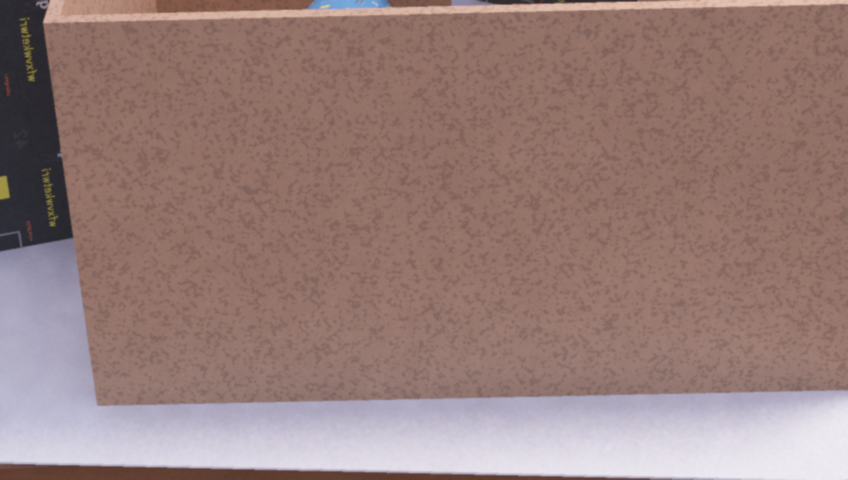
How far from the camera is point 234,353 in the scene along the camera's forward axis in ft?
3.569

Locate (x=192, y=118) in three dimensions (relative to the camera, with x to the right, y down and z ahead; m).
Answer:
(-0.108, -0.057, 1.012)

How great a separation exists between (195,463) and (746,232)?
29.1 centimetres

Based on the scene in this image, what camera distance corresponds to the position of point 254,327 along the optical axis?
1.079 meters

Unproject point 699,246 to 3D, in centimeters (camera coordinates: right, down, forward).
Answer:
(13.3, 0.3, 105.2)

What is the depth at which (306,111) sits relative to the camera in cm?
101.0

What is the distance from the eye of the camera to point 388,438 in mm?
1078

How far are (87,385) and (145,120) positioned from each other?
17.5 cm

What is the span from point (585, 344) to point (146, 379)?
222mm

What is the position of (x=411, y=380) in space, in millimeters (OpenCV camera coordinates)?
(-6, 71, 1097)

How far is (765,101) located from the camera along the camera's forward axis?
100.6 centimetres

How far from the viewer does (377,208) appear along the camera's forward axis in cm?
104.0

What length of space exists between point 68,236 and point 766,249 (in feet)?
1.344

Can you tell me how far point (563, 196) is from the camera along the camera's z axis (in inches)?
40.77

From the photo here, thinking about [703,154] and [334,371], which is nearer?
[703,154]

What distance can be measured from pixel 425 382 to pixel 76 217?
195mm

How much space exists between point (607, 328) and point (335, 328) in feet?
0.443

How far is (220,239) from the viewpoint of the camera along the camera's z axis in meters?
1.050

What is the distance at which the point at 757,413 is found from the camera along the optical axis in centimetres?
108.7

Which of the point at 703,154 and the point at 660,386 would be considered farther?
the point at 660,386
